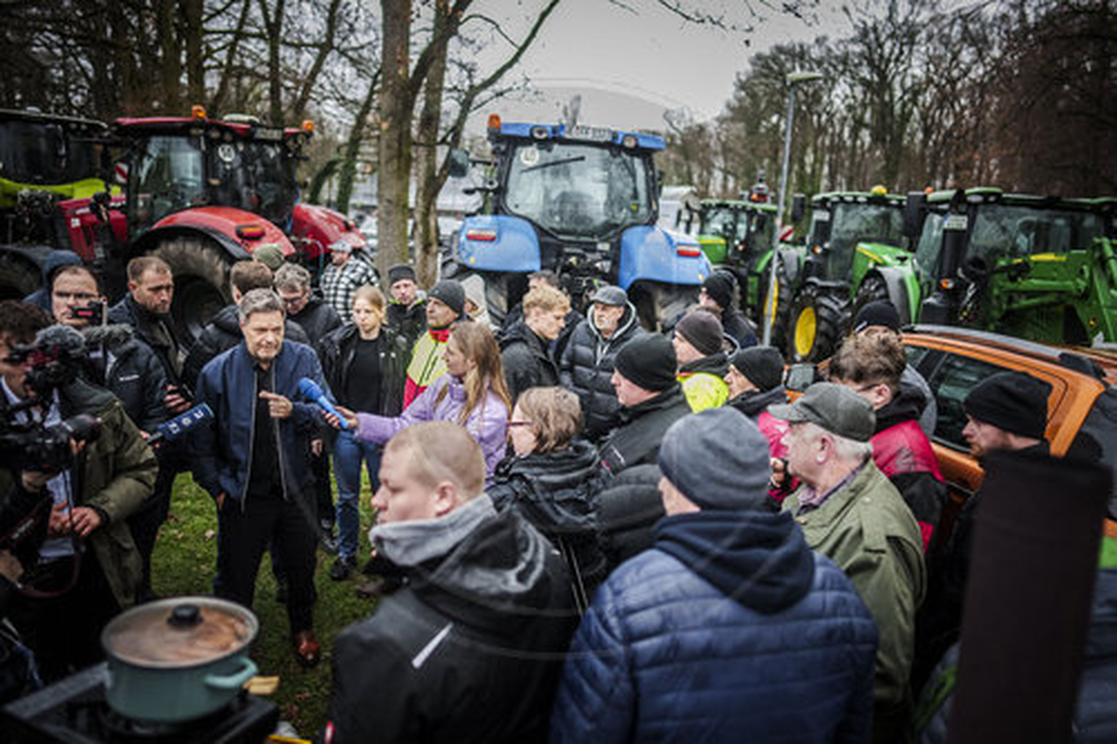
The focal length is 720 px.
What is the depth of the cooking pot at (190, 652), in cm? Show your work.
Opposite edges: (106, 667), (256, 667)
True span ≈ 30.7 cm
Apparent span = 256 - 106 = 150 px
Distance from the camera = focal length × true span / apparent span = 720 × 30.7 / 150 = 147.4 cm
